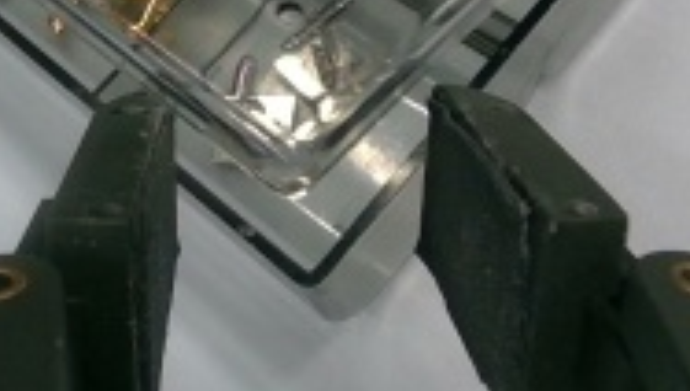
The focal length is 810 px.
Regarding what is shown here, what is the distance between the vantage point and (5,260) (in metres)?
0.070

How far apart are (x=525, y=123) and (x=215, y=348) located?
0.087m

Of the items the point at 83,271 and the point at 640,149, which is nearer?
the point at 83,271

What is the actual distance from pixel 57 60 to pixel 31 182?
0.173 feet

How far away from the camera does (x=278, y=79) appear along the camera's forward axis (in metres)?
0.172

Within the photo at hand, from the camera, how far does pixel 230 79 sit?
0.569 feet

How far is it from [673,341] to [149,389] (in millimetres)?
46

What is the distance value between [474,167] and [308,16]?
0.097 metres

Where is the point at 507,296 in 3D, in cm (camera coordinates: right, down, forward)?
(1.6, 1.0, 8.3)

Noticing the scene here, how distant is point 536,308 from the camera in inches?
3.08

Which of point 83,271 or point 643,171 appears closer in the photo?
point 83,271

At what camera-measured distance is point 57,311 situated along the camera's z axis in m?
0.065

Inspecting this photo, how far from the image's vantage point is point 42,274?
0.225 feet

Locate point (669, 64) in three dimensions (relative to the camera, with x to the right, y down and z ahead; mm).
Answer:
(64, -27, 166)

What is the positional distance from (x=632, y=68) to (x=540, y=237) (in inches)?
4.08

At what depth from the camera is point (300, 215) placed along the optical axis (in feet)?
0.531

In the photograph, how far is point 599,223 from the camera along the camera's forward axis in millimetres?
75

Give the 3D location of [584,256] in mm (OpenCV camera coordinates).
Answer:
(21, 5, 76)

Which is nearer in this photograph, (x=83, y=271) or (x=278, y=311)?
(x=83, y=271)

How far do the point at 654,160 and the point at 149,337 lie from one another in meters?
0.116

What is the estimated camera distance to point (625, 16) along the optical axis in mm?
171
